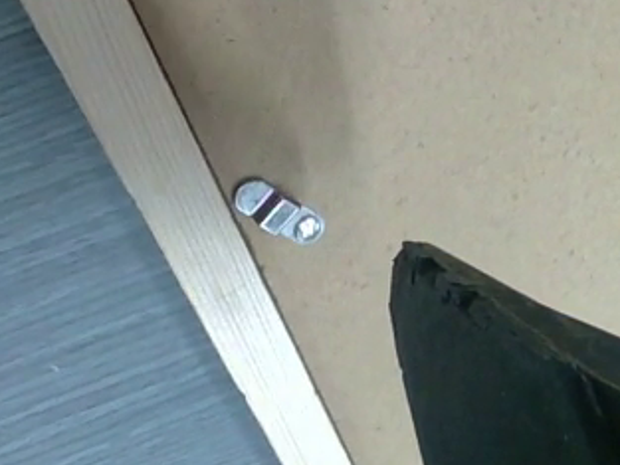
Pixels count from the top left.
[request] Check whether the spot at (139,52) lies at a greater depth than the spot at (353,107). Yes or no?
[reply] No.
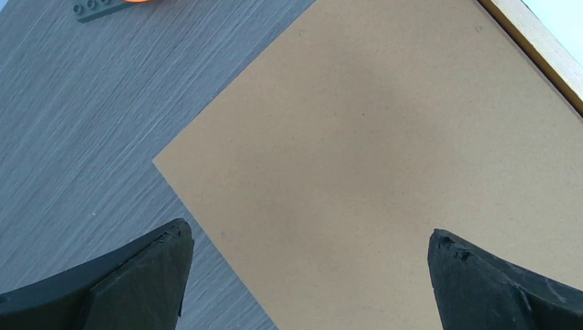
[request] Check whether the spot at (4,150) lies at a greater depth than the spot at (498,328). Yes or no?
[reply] Yes.
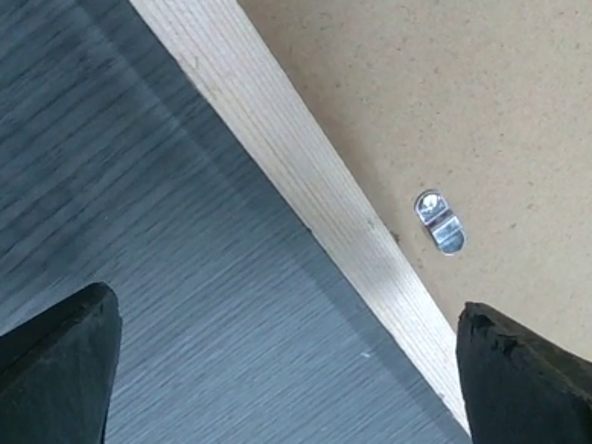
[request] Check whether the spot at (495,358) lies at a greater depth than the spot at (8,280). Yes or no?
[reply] No.
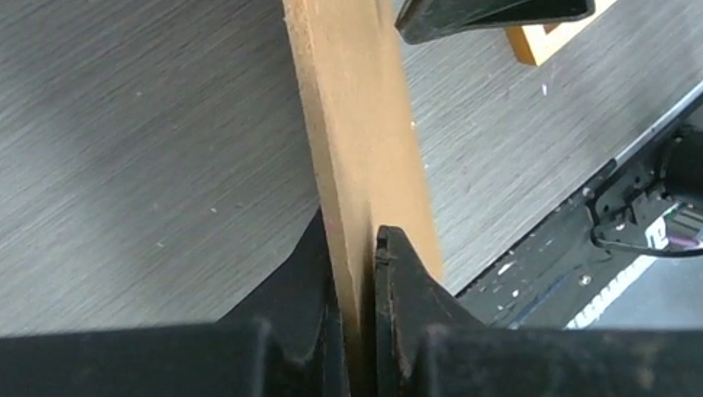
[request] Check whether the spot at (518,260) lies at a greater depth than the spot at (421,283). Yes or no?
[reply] Yes.
